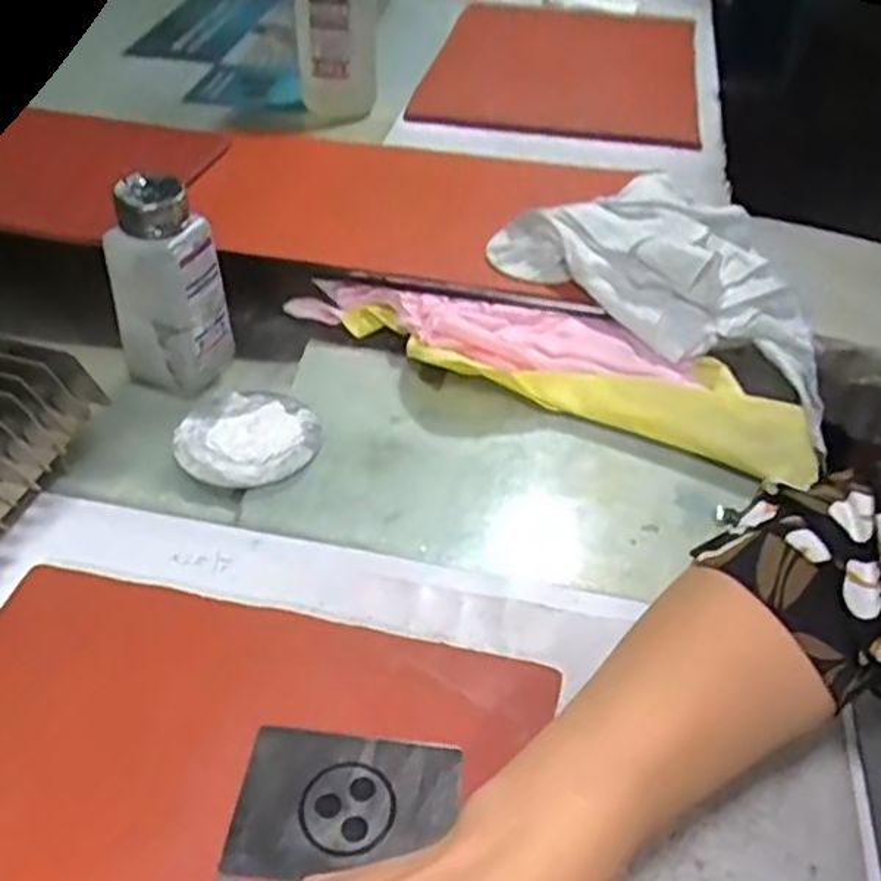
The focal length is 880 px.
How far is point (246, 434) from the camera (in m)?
0.522
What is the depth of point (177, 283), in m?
0.510
